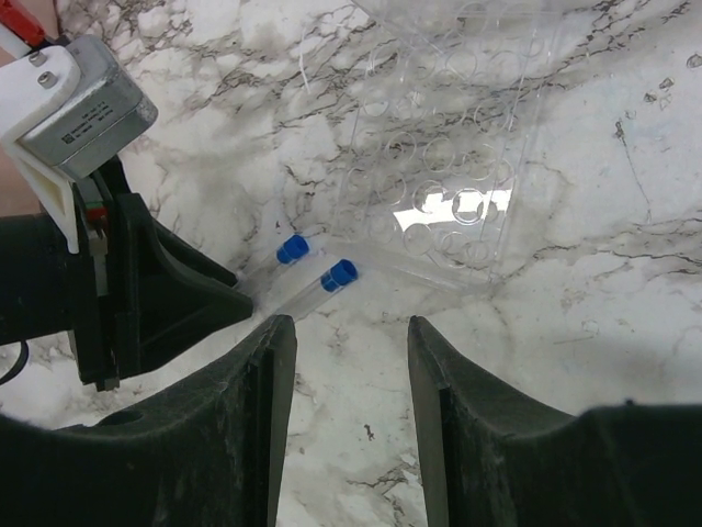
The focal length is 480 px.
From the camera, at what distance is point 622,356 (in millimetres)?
196

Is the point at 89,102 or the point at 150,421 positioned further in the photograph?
the point at 89,102

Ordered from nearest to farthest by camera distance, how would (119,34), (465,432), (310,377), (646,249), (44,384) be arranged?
(465,432)
(646,249)
(310,377)
(119,34)
(44,384)

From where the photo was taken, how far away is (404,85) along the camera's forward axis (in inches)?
9.87

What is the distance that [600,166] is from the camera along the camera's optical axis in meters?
0.200

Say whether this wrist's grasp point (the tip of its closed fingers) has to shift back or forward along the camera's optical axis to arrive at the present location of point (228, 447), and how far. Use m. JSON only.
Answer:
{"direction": "back", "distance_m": 0.069}

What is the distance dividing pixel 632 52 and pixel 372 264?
154 millimetres

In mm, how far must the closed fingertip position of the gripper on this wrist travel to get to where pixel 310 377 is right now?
151

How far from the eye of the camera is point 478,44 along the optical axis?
22.8 cm

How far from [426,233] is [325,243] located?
0.065 metres

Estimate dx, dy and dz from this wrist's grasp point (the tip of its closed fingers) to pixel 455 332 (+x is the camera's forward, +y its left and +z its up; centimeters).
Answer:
(8.8, -5.3, -1.5)

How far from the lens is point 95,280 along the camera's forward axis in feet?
0.682

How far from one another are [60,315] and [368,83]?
0.626 ft

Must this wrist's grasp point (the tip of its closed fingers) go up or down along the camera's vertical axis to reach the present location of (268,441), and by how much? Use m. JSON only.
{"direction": "down", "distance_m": 0.021}

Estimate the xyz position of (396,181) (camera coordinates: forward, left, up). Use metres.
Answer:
(0.254, -0.024, 0.044)

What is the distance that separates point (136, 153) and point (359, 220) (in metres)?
0.218

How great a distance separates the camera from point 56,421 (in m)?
0.464

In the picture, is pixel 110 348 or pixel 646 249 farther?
pixel 110 348

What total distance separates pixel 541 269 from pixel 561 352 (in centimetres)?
3.8

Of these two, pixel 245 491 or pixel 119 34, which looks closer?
pixel 245 491

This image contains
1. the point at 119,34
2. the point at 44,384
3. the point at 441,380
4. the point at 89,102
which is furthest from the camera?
the point at 44,384

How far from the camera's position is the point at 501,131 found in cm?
22.3

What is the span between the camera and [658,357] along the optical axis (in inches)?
7.42

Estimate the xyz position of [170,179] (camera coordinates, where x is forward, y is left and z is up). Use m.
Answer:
(0.359, 0.134, 0.063)

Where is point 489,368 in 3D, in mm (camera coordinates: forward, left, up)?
(228, -67, -51)

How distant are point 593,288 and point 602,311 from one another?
0.010m

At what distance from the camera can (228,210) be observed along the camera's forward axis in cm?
32.5
